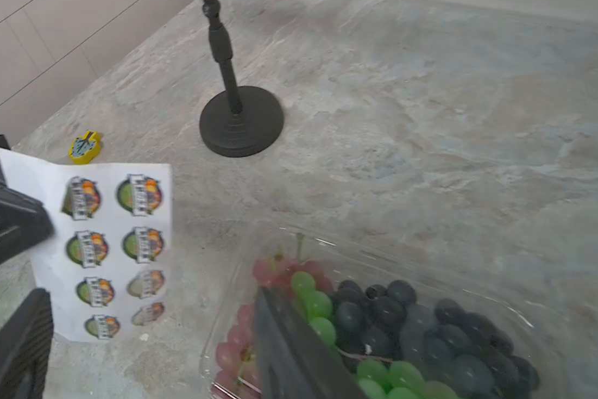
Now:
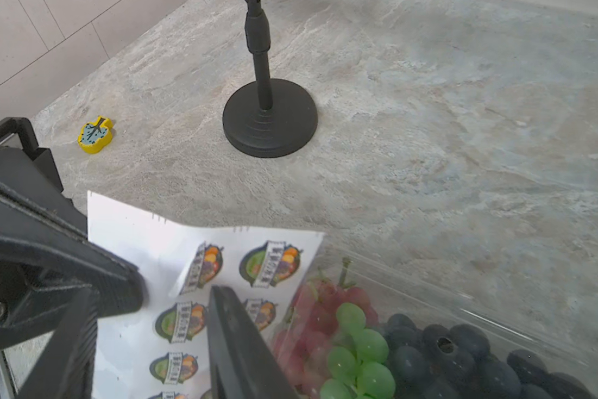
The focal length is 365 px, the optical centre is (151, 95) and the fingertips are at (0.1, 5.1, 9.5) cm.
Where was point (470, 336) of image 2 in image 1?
[400, 288]
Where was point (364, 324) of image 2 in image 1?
[313, 287]
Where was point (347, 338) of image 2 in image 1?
[299, 301]
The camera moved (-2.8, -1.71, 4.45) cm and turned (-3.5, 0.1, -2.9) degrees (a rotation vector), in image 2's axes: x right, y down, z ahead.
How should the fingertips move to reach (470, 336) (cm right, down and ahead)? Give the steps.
Match in image 1: (400, 288)
Lens distortion: small
Corrected for the turn = (400, 288) rotated by (3.5, -0.1, 2.9) degrees = (382, 272)
Disparity in x = 382 - 470 = -88 px
Pixels from centre = 382 - 151 = 231 px
Depth = (focal length * move right - pixels from centre * move ahead) / disparity = (365 * (-2.8) - 231 * 4.45) / (-88) = (-1022 - 1027.95) / (-88) = -2049.95 / (-88) = 23.3 cm
Right of the camera ~ 20.5 cm
Down from the camera ~ 14.3 cm
From the fingertips = (right, down, depth) - fingertips = (20.5, 14.3, 23.3) - (0.1, 5.1, 9.5) = (20.4, 9.2, 13.8) cm
Between the fingers? no
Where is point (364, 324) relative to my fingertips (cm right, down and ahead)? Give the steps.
Match in image 1: (313, 287)
Lens distortion: small
Corrected for the turn = (313, 287) rotated by (3.5, -0.1, 2.9) degrees = (298, 267)
Disparity in x = 298 - 364 = -66 px
Pixels from centre = 298 - 151 = 147 px
Depth = (focal length * move right - pixels from centre * move ahead) / disparity = (365 * (-2.8) - 147 * 4.45) / (-66) = (-1022 - 654.15) / (-66) = -1676.15 / (-66) = 25.4 cm
Right of the camera ~ 14.9 cm
Down from the camera ~ 14.9 cm
From the fingertips = (right, down, depth) - fingertips = (14.9, 14.9, 25.4) - (0.1, 5.1, 9.5) = (14.8, 9.8, 15.9) cm
Between the fingers? no
